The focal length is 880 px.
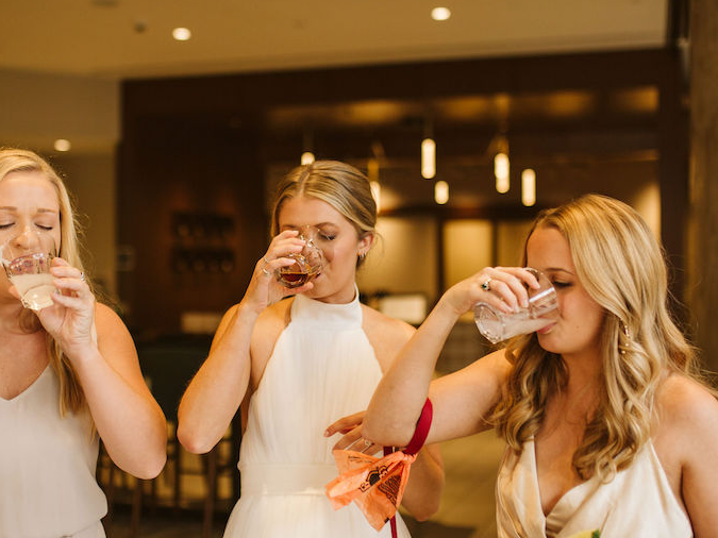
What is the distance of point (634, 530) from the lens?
1.50 meters

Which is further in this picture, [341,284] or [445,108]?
[445,108]

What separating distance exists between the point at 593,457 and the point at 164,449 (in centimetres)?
81

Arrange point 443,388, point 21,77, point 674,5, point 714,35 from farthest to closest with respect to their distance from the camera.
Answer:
1. point 21,77
2. point 674,5
3. point 714,35
4. point 443,388

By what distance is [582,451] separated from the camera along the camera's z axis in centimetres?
159

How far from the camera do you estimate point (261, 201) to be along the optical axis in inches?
462

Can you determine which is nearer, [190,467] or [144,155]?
[190,467]

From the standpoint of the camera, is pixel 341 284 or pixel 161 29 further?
pixel 161 29

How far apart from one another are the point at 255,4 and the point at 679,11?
3434 mm

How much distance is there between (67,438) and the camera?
1657 mm

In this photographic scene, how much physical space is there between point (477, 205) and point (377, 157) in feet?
6.00

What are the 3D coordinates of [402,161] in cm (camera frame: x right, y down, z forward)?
(55, -139, 1138)

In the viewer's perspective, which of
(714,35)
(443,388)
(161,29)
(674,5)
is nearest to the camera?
(443,388)

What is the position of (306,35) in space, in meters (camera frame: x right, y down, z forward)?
(-0.52, -2.33, 8.79)

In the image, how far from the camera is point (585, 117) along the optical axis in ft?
35.1

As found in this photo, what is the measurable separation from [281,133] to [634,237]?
10.2 m

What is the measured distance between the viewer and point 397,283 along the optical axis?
1267cm

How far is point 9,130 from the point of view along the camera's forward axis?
9979 millimetres

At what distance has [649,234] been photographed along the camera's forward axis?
5.30 feet

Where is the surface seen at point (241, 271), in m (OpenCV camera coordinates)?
(-1.56, 0.04, 11.60)

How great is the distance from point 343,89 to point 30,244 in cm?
868

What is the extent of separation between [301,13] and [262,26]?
60 centimetres

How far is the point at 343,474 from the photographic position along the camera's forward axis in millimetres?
1754
